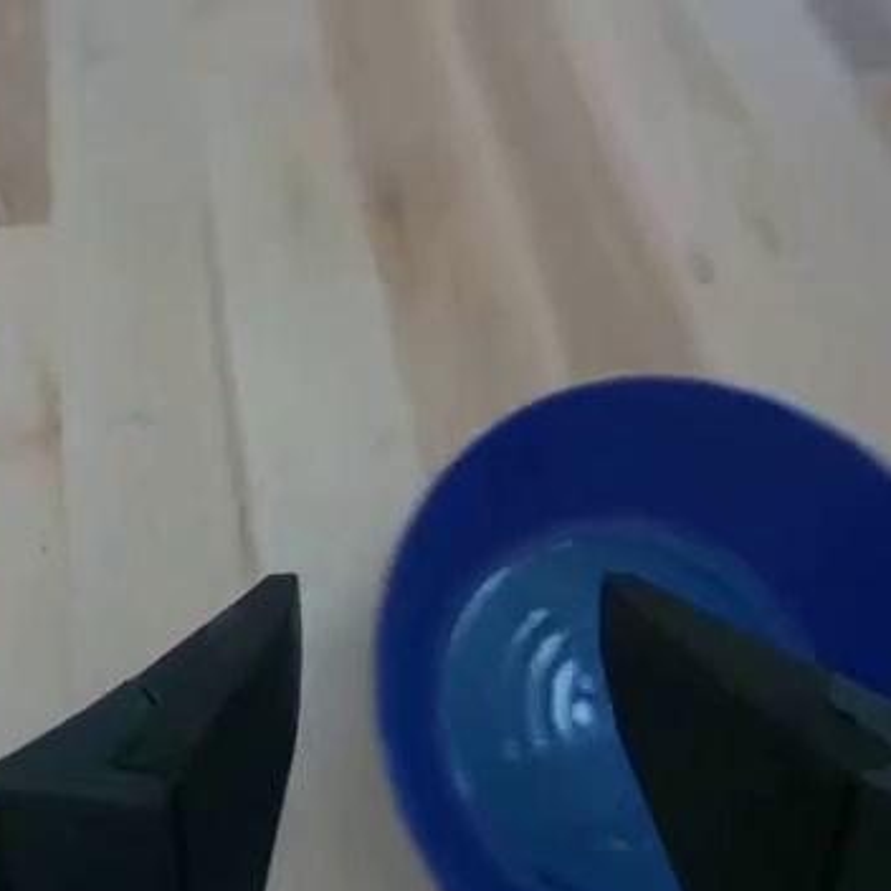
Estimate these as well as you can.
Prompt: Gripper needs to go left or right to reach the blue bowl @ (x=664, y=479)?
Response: The answer is right.

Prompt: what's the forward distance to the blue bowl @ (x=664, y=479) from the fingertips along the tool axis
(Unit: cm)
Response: Approximately 6.0 centimeters.

